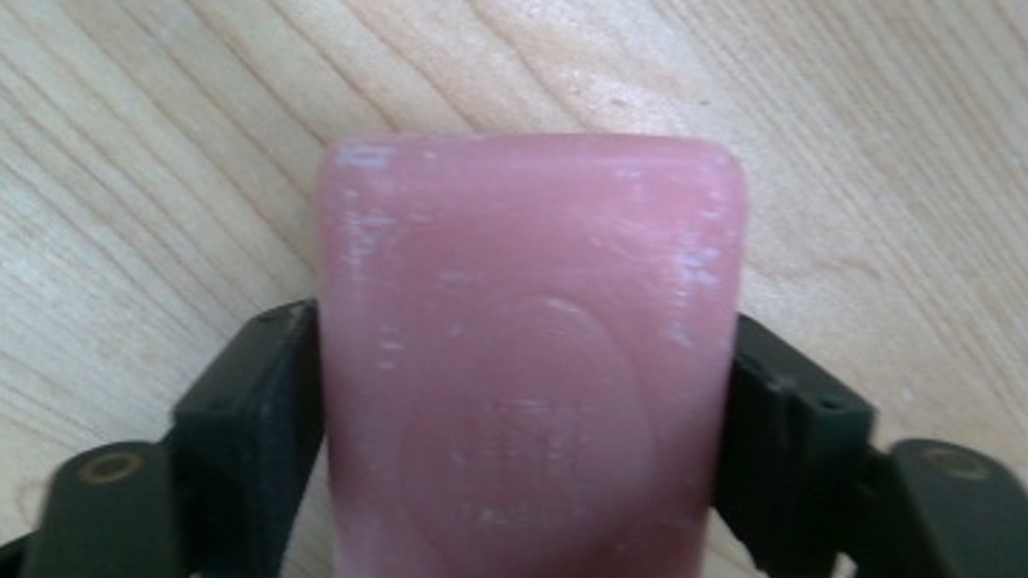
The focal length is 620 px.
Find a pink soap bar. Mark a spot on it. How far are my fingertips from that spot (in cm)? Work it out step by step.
Where the fingertips would meet: at (509, 361), depth: about 11.2 cm
Pink soap bar: at (530, 256), depth: about 6.1 cm
Forward = object depth - fingertip depth = 6.1 - 11.2 = -5.1 cm
Right of the fingertips: about -0.2 cm
Down from the fingertips: about -1.3 cm
Total distance = sqrt(forward^2 + right^2 + down^2) = sqrt((-5.1)^2 + (-0.2)^2 + (-1.3)^2) = 5.3 cm
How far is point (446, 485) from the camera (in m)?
0.067
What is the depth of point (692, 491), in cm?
7.0
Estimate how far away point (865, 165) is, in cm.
9.1
